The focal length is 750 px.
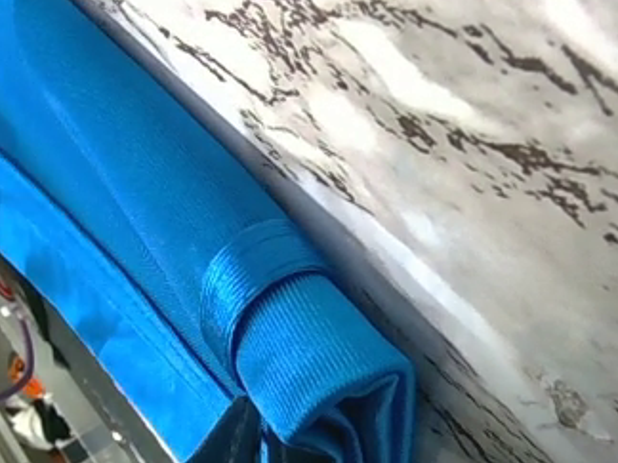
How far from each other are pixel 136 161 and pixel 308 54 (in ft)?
0.14

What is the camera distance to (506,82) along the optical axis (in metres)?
0.07

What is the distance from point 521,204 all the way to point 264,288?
1.63 inches

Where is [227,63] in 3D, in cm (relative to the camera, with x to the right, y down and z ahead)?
(-1.1, -2.3, 10.5)

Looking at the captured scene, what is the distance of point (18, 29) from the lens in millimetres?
145

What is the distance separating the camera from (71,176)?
17.5cm

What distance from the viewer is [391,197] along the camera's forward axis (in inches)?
3.46

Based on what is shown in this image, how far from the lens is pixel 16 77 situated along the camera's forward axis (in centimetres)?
17.4

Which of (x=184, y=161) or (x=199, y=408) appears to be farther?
(x=199, y=408)

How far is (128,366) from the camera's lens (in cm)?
22.2

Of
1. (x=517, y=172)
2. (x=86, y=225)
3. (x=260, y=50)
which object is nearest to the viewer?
(x=517, y=172)

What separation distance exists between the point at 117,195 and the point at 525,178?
76mm

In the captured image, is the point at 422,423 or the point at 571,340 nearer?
the point at 571,340

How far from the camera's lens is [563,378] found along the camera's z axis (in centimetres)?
7.7

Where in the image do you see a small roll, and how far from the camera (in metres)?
(323, 359), 0.094 metres

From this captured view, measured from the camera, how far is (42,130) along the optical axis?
0.17 m

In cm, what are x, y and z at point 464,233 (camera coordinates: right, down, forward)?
(1.6, 0.0, 8.0)

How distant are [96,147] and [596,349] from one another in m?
0.09
